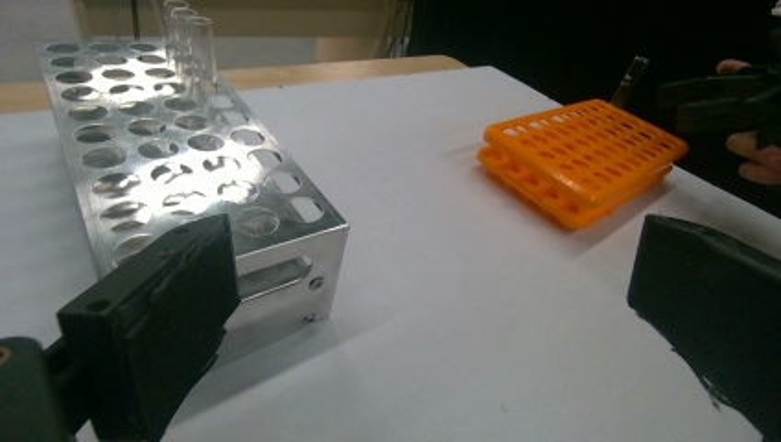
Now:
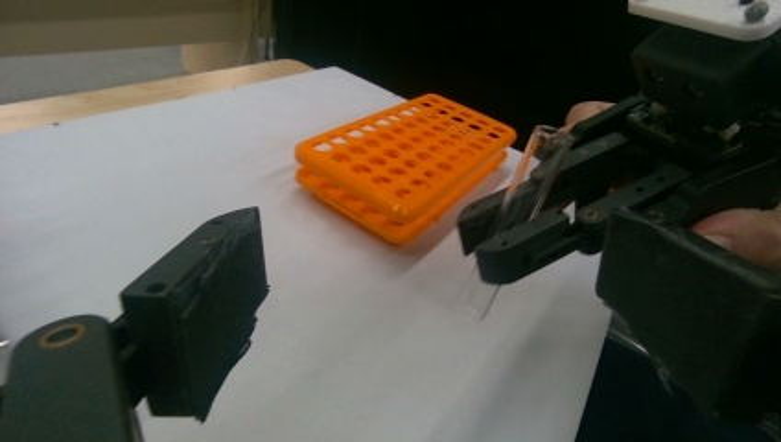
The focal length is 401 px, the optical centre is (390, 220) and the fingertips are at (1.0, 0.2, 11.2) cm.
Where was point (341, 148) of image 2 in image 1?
[525, 135]
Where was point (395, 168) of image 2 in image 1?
[577, 160]
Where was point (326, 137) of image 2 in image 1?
[511, 124]
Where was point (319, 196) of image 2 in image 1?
[499, 175]
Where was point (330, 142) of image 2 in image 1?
[515, 129]
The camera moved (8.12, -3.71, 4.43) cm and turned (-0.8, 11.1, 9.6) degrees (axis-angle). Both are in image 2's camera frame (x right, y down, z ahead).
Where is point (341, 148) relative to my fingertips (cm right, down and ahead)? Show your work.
Same point in image 1: (525, 135)
Lens distortion: small
Without the rotation = (525, 135) rotated by (0.8, -11.1, -9.6) degrees = (428, 119)
Disparity in x = 428 − 341 = 87 px
Pixels from centre = 428 − 390 = 38 px
Depth = (focal length × move right − pixels from centre × move ahead) ÷ disparity = (401 × 8.12 − 38 × 4.43) ÷ 87 = (3256.12 − 168.34) ÷ 87 = 3087.78 ÷ 87 = 35.5 cm
Right of the camera = (x − centre x) × depth ÷ focal length = (341 − 390) × 35.5 ÷ 401 = -4.3 cm
Down from the camera = (y − centre y) × depth ÷ focal length = (148 − 220) × 35.5 ÷ 401 = -6.4 cm
Offset = (right, down, depth) − fingertips = (-4.3, -6.4, 35.5) − (1.0, 0.2, 11.2) = (-5.3, -6.6, 24.3) cm
Would the fingertips close on that exact spot? no
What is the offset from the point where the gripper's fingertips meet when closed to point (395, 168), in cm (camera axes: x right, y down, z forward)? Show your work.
Same point in image 1: (577, 160)
Lens distortion: small
Without the rotation = (577, 160) rotated by (0.8, -11.1, -9.6) degrees = (478, 136)
Disparity in x = 478 − 395 = 83 px
Pixels from centre = 478 − 390 = 88 px
Depth = (focal length × move right − pixels from centre × move ahead) ÷ disparity = (401 × 8.12 − 88 × 4.43) ÷ 83 = (3256.12 − 389.84) ÷ 83 = 2866.28 ÷ 83 = 34.5 cm
Right of the camera = (x − centre x) × depth ÷ focal length = (395 − 390) × 34.5 ÷ 401 = 0.4 cm
Down from the camera = (y − centre y) × depth ÷ focal length = (168 − 220) × 34.5 ÷ 401 = -4.5 cm
Offset = (right, down, depth) − fingertips = (0.4, -4.5, 34.5) − (1.0, 0.2, 11.2) = (-0.6, -4.7, 23.3) cm
Would the fingertips close on that exact spot? no
